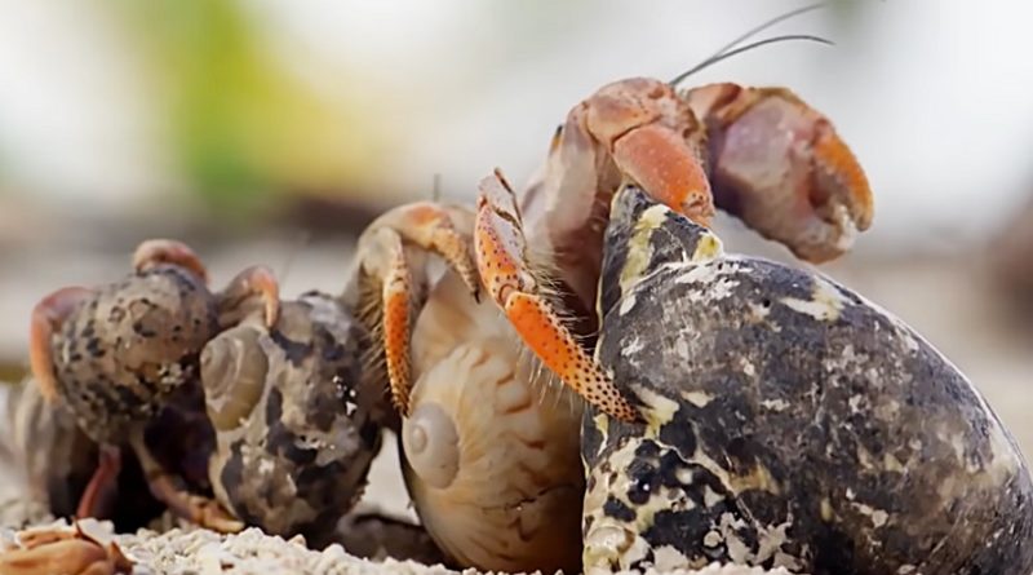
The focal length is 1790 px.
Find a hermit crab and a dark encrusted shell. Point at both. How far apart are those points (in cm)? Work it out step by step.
Hermit crab: at (138, 359), depth ≈ 17.9 cm
Dark encrusted shell: at (300, 421), depth ≈ 17.1 cm
Offset in the image plane ≈ 1.8 cm
Depth offset = 17.9 - 17.1 = 0.8 cm
Straight-line distance = sqrt(offset in the image plane^2 + depth offset^2) = sqrt(1.8^2 + 0.8^2) = 2.0 cm
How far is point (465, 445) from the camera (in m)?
0.161
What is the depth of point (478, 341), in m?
0.165
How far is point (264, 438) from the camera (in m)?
0.172
